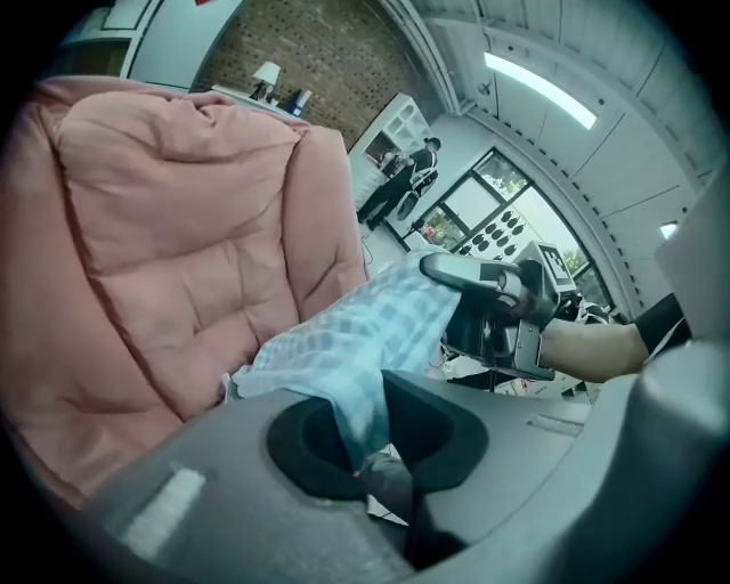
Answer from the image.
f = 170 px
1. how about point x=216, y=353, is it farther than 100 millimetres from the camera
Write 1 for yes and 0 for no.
1
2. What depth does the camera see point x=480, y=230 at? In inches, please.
Approximately 103.7 inches.
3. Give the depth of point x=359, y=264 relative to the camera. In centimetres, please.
Approximately 40.7 centimetres.
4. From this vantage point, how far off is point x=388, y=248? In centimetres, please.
Approximately 265.9 centimetres.
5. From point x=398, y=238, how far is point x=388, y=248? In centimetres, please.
Approximately 70.3 centimetres.
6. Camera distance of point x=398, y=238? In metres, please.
Approximately 3.222 metres.
